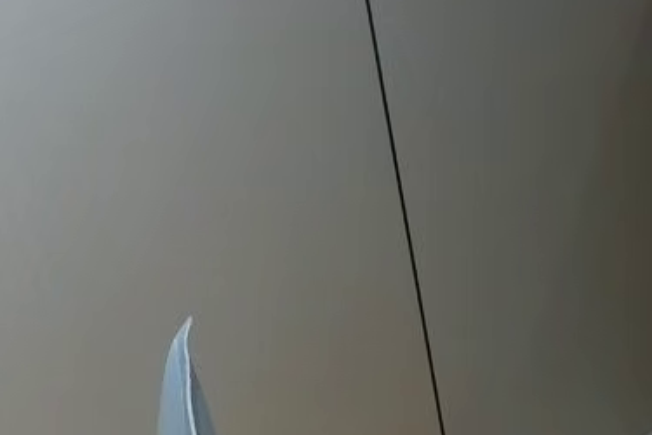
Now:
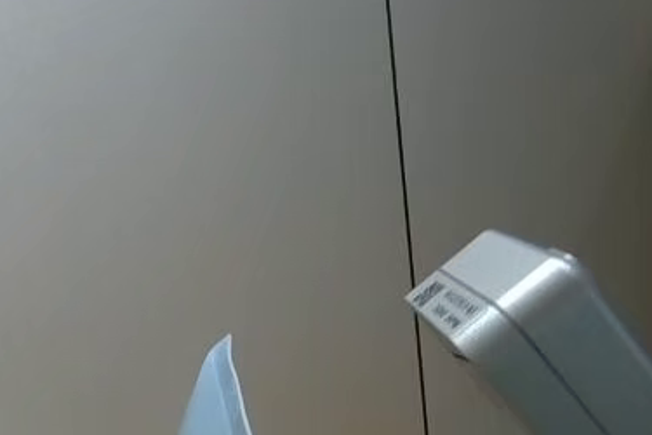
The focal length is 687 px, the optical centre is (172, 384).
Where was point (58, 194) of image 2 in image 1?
[44, 211]
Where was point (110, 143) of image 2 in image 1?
[92, 154]
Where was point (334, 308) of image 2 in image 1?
[335, 297]
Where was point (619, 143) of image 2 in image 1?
[620, 97]
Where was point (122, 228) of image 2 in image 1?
[112, 239]
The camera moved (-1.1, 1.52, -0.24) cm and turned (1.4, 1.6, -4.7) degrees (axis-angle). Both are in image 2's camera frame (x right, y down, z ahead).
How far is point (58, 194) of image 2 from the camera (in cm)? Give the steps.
Same point in image 1: (44, 211)
Lens distortion: small
With the camera's turn undone = (44, 211) rotated by (-1.4, -1.6, 4.7) degrees = (39, 217)
Disparity in y = 217 - 194 = 23 px
Pixels from centre = 217 - 384 = -167 px
Depth = (focal length · move down - pixels from centre · move ahead) / disparity = (687 · 1.52 - (-167) · (-0.24)) / 23 = (1044.24 - 40.08) / 23 = 1004.16 / 23 = 43.7 cm
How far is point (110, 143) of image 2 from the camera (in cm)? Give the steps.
Same point in image 1: (92, 154)
Lens distortion: small
With the camera's turn undone = (92, 154) rotated by (-1.4, -1.6, 4.7) degrees = (92, 165)
Disparity in y = 165 - 143 = 22 px
Pixels from centre = 165 - 384 = -219 px
Depth = (focal length · move down - pixels from centre · move ahead) / disparity = (687 · 1.52 - (-219) · (-0.24)) / 22 = (1044.24 - 52.56) / 22 = 991.68 / 22 = 45.1 cm
